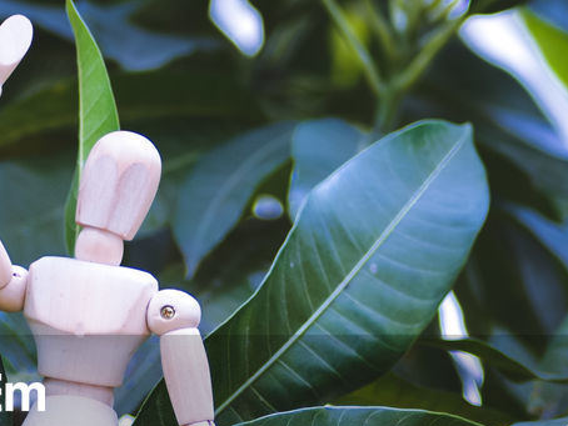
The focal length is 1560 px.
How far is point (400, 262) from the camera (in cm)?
46.8
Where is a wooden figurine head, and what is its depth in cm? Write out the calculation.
Location: (114, 195)
Edges: (91, 262), (135, 134)
Size in pixels = sqrt((135 - 91)^2 + (262 - 134)^2) = 135 px
Actual size: about 3.7 cm
Depth = focal length * actual size / size in pixels = 1560 * 3.7 / 135 = 42.8 cm
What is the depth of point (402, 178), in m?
0.48
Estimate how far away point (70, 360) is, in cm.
42.1
